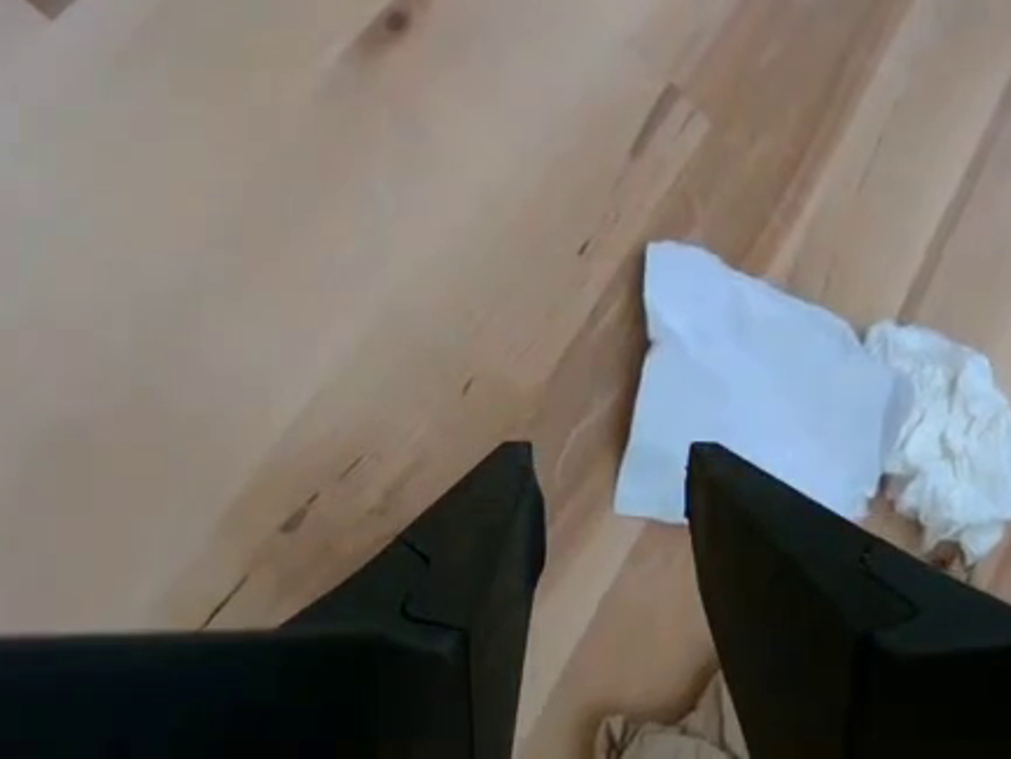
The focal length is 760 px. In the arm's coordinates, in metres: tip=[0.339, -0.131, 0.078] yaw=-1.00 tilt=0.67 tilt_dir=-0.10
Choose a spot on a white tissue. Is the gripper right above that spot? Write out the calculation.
White tissue: pixel (970, 463)
Going straight down, the gripper lands at: (446, 473)
Error right in the picture ≈ 0.154 m
Error up in the picture ≈ 0.002 m
Picture right, in the arm's axes = (cos(yaw), sin(yaw)) = (cos(-1.00), sin(-1.00)) = (0.540, -0.841)
Picture up, in the arm's axes = (-sin(yaw), cos(yaw)) = (0.841, 0.540)
Move = error right × picture right + error up × picture up = 0.154 × (0.540, -0.841) + 0.002 × (0.841, 0.540) = (0.085, -0.128) m
New position = tip + move = (0.339, -0.131) + (0.085, -0.128) = (0.424, -0.259) m
Length of the move = √(0.085² + (-0.128)²) = 0.154 m
Lined up (within 0.02 m)? 0.154 ≥ 0.02, so no
